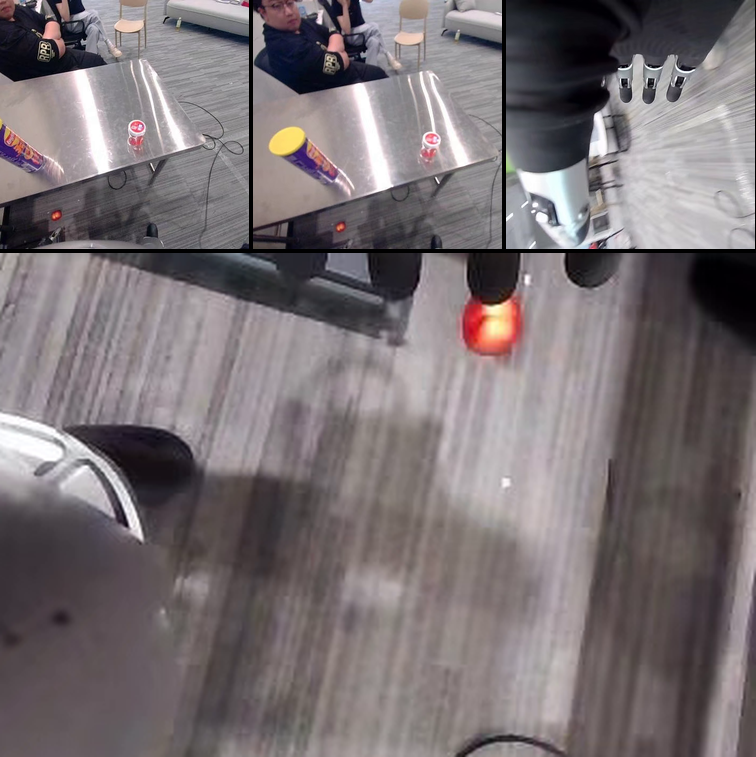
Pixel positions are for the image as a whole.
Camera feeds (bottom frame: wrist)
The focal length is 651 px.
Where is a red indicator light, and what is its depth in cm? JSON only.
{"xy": [491, 324], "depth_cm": 59.0}
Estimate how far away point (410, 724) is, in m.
0.589
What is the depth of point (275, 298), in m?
0.577
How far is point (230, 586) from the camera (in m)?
0.552
